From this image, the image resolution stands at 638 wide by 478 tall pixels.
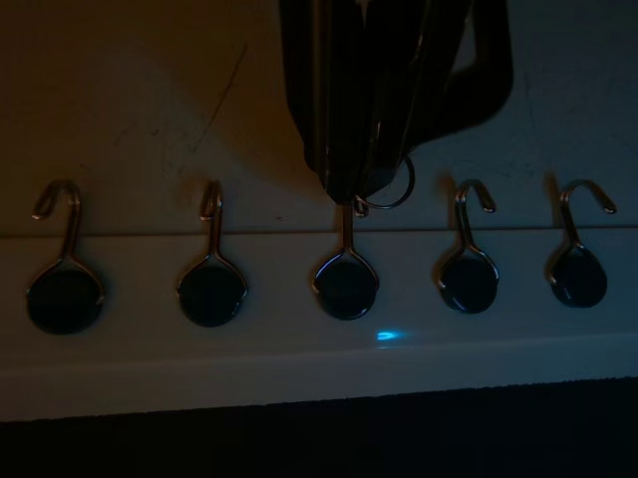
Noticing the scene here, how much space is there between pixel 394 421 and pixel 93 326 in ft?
0.291

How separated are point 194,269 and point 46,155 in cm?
5.1

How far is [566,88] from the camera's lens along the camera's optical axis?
12.9 centimetres

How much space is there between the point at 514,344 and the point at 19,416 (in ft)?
0.453

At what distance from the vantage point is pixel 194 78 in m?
0.113

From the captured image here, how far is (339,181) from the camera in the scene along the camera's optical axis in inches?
3.51

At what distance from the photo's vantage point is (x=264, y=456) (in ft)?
0.366

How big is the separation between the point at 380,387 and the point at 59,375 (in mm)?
86

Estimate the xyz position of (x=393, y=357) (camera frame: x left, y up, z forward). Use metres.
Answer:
(-0.020, -0.033, 0.113)

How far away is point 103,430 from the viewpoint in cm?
10.4

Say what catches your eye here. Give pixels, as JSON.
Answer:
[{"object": "key ring", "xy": [392, 191]}]

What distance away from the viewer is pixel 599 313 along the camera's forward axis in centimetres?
12.2

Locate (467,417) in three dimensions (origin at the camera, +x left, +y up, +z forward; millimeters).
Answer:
(-44, -53, 119)

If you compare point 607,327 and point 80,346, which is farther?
point 607,327

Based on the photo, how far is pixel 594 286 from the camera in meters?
0.119

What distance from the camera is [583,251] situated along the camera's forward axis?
4.74 inches
